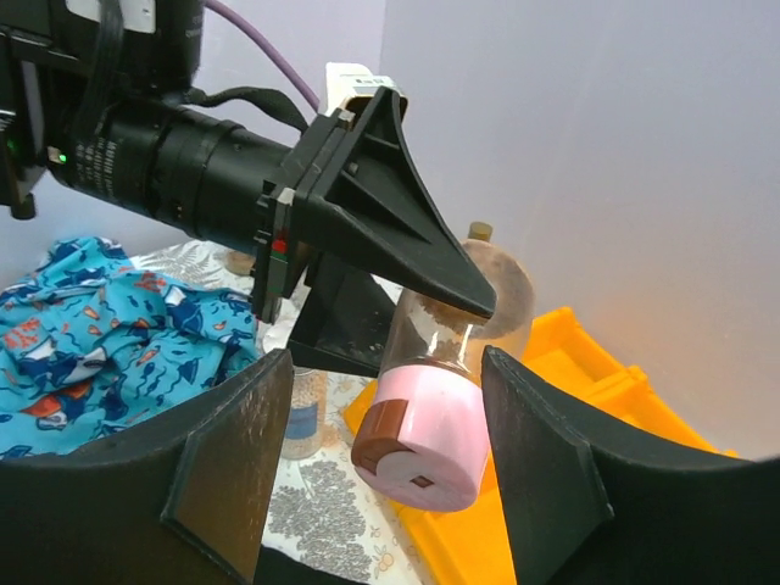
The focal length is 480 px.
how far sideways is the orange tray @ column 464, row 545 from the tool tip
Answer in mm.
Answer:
My estimate is 71 mm right.
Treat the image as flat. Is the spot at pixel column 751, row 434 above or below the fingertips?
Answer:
The spot at pixel column 751, row 434 appears below the fingertips in the image.
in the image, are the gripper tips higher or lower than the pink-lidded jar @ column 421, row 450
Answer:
The gripper tips are higher in the image.
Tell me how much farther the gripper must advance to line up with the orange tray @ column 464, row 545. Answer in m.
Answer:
About 0.028 m along the axis.
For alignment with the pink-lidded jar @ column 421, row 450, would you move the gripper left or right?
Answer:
The pink-lidded jar @ column 421, row 450? right.
